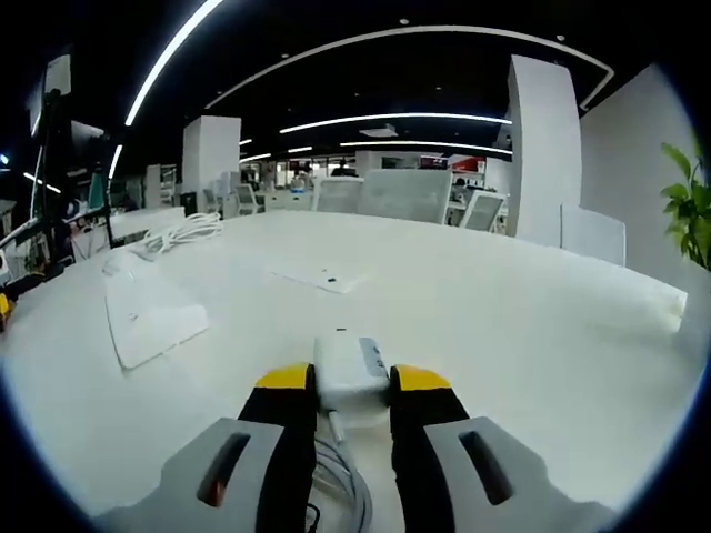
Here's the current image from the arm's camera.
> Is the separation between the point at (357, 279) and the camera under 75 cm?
yes
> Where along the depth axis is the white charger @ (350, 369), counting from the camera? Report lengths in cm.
about 10.3 cm
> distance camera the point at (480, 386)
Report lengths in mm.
about 130 mm
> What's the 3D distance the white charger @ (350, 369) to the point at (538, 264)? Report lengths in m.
about 0.510 m
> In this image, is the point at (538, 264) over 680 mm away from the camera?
no
